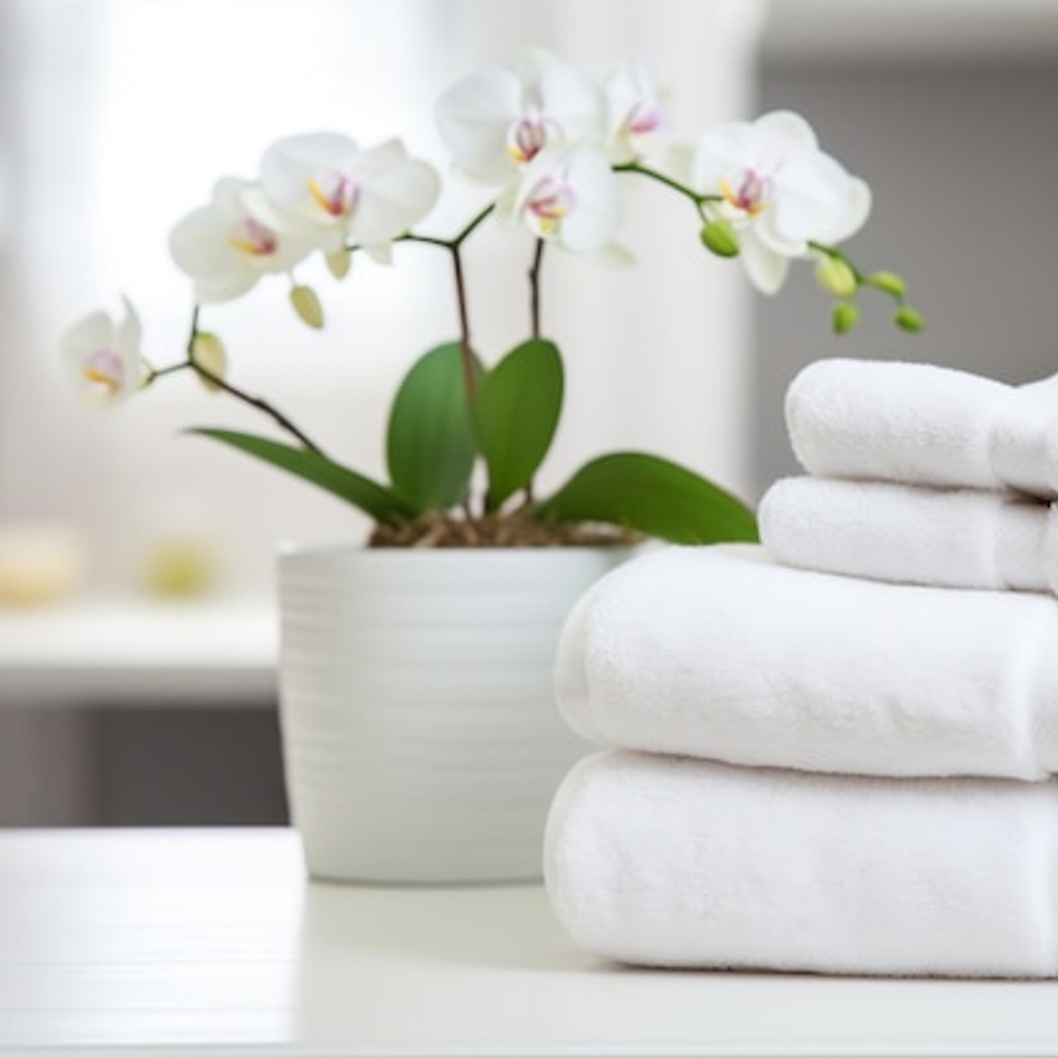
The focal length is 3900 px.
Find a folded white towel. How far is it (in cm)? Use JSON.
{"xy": [988, 874], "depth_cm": 140.8}
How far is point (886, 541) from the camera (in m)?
1.464
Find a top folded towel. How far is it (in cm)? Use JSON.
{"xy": [1046, 427], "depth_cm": 142.8}
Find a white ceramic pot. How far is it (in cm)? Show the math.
Pixel: (427, 706)
Edges: (397, 881), (452, 549)
Span in the image = √((452 − 397)² + (881 − 549)²) = 337 px
Physical span ≈ 14.3 cm
Depth = focal length × physical span / span in the image = 3900 × 14.3 / 337 = 165.5 cm
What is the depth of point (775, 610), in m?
1.435
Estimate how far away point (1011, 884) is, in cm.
140.5
